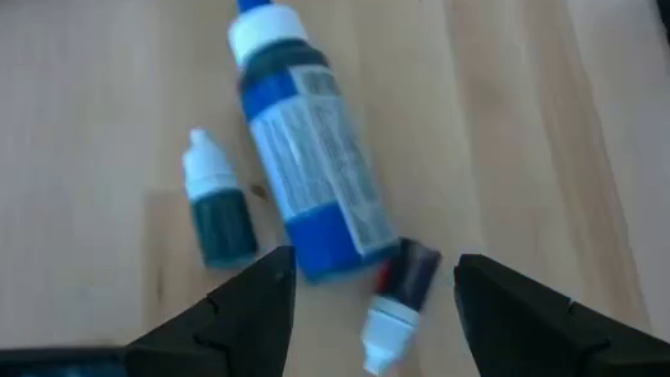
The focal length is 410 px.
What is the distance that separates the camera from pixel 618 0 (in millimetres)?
227

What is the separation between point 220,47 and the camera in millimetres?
166

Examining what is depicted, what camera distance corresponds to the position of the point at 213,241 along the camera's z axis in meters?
0.132

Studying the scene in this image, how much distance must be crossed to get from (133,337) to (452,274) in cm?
12.0

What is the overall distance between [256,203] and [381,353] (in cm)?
7.2

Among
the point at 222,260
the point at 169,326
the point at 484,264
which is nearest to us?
the point at 169,326

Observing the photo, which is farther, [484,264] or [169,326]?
[484,264]

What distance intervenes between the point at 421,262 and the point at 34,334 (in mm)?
130

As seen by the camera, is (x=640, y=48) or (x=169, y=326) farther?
(x=640, y=48)

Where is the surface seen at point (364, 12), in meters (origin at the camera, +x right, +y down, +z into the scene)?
(0.014, -0.080, 0.186)

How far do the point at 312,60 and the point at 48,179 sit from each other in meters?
0.099

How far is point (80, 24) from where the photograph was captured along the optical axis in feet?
0.510

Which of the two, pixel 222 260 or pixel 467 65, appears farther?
pixel 467 65

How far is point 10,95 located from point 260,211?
9.5 cm

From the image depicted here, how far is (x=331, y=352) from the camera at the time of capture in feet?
0.489

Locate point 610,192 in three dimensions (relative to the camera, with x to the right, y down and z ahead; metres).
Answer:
(0.134, 0.002, 0.195)

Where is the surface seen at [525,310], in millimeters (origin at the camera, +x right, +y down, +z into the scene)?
(34, 22, 72)

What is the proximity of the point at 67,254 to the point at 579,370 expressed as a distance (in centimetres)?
14.7

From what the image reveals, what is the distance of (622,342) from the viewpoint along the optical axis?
6.0 centimetres

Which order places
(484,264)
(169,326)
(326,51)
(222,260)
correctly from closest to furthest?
1. (169,326)
2. (484,264)
3. (222,260)
4. (326,51)

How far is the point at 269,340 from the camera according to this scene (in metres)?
0.079

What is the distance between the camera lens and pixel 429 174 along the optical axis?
175 millimetres

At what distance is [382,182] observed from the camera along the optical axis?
0.169m
